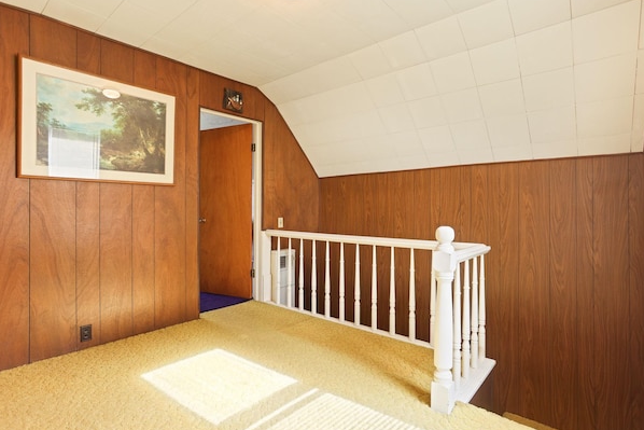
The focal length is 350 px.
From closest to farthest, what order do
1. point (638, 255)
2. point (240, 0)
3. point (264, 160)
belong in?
1. point (240, 0)
2. point (638, 255)
3. point (264, 160)

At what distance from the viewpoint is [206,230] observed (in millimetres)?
3952

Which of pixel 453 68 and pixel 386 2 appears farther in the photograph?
pixel 453 68

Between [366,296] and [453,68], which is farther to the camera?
[366,296]

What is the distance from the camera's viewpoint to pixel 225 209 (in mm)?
3747

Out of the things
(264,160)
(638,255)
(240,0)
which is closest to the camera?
(240,0)

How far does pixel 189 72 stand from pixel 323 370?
253 cm

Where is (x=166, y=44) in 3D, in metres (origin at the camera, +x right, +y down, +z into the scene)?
(-1.15, -1.25, 2.52)

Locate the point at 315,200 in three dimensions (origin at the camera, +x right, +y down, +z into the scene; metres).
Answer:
(-0.09, -0.17, 4.19)

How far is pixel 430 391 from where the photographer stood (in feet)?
5.97

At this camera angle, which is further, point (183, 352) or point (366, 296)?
point (366, 296)

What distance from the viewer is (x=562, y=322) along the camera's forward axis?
8.95 ft

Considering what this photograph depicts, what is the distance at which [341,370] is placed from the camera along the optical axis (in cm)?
204

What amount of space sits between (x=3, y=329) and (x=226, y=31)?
7.54ft

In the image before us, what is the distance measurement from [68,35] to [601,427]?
461cm

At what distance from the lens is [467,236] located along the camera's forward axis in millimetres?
3179

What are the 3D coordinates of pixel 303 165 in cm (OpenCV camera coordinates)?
(-22, -57, 399)

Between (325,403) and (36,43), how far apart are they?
270 cm

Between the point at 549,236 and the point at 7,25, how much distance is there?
397 centimetres

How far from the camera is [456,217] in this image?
323cm

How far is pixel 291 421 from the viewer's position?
1562 mm

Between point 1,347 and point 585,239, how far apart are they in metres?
3.95

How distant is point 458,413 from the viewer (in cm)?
165
